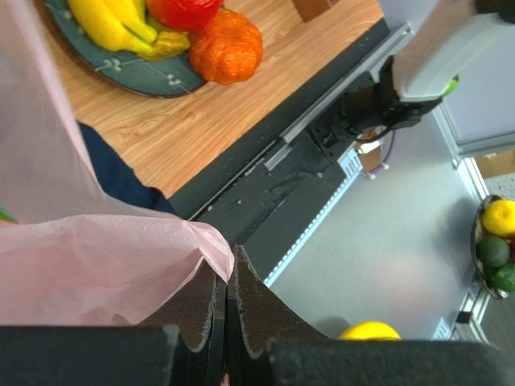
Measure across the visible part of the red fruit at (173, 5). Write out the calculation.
Actual size ≈ 6.8 cm
Endpoints: (147, 5), (221, 5)
Size in pixels = 221 - 147 = 74 px
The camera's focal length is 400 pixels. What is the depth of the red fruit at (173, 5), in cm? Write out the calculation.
Distance = focal length * actual size / size in pixels = 400 * 6.8 / 74 = 36.8 cm
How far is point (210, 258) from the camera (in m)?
0.128
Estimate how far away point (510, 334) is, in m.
2.859
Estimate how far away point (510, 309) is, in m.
2.905
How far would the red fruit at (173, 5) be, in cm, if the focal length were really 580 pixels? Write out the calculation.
Distance = focal length * actual size / size in pixels = 580 * 6.8 / 74 = 53.3 cm
